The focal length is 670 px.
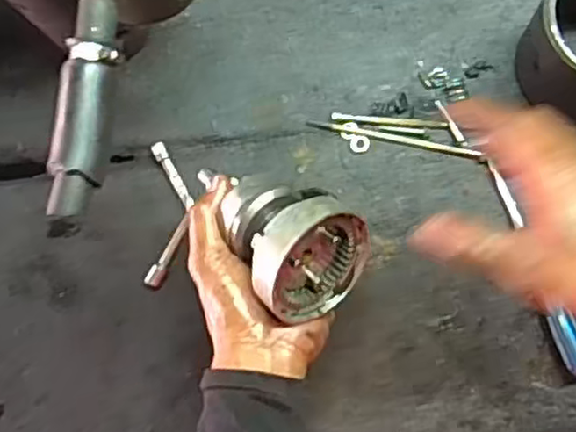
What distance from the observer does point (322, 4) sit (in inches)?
25.01

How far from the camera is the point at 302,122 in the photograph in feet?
2.06

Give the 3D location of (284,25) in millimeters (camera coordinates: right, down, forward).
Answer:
(-2, -184, 637)

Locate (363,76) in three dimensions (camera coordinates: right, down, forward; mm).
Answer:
(72, -132, 623)

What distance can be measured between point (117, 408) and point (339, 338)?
7.64 inches

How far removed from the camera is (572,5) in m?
0.61

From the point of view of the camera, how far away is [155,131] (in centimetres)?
64.4

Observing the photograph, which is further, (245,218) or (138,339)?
(138,339)

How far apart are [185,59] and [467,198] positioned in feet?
0.97

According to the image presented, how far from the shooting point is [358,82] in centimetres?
62.2

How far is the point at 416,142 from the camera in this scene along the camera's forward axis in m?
0.60

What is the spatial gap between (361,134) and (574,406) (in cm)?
30.0

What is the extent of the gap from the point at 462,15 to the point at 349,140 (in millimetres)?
166

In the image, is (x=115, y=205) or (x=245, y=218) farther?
(x=115, y=205)

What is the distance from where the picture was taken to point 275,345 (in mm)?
454

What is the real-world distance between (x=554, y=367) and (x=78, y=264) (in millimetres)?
433

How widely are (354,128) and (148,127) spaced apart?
190 millimetres

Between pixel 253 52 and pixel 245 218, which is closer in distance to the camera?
pixel 245 218

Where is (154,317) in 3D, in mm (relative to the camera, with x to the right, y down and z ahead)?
(-114, 87, 637)

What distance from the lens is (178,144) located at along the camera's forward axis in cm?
64.0

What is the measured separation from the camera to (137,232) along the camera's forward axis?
0.64 meters
